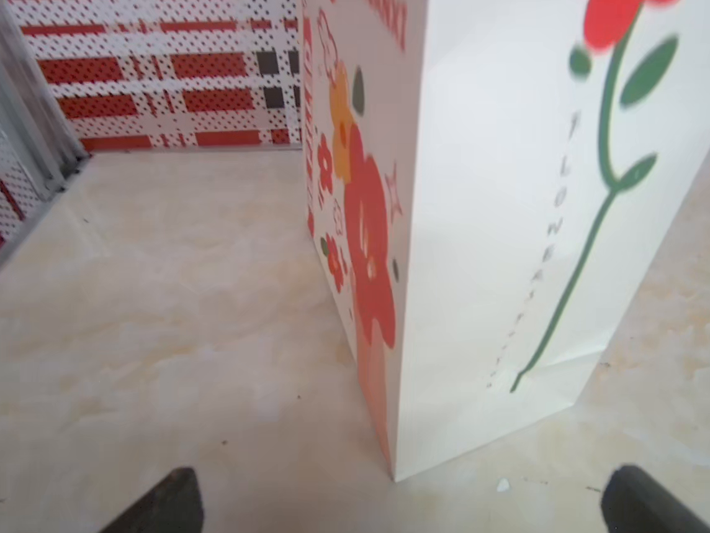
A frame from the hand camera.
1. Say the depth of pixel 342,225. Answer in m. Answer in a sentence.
Its depth is about 0.203 m.
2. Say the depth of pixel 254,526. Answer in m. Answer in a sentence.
Its depth is about 0.202 m.
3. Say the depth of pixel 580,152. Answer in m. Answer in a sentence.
Its depth is about 0.108 m.
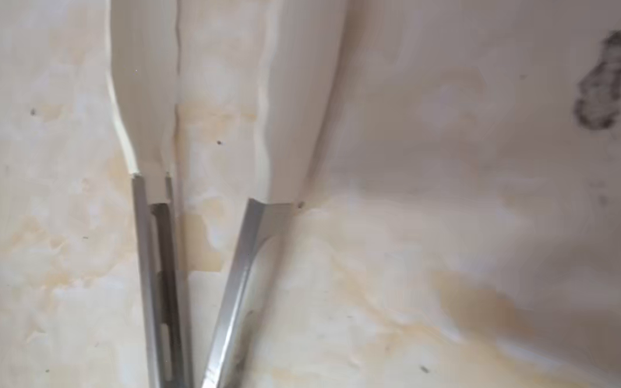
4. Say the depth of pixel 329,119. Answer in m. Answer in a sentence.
Its depth is about 0.143 m.
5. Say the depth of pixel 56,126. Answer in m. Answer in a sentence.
Its depth is about 0.210 m.
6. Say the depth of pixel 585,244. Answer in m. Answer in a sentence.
Its depth is about 0.114 m.
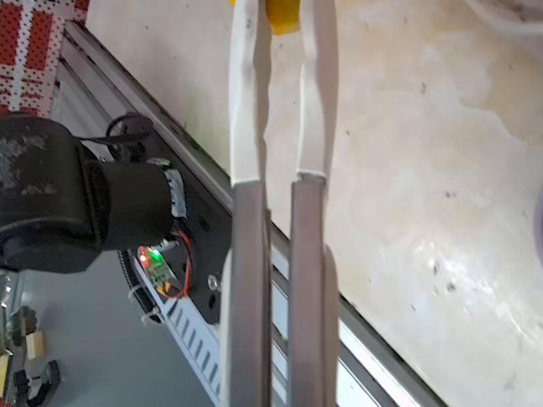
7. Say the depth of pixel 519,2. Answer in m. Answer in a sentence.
Its depth is about 0.179 m.
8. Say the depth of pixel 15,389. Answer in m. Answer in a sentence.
Its depth is about 0.547 m.
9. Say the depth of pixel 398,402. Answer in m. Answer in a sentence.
Its depth is about 0.222 m.
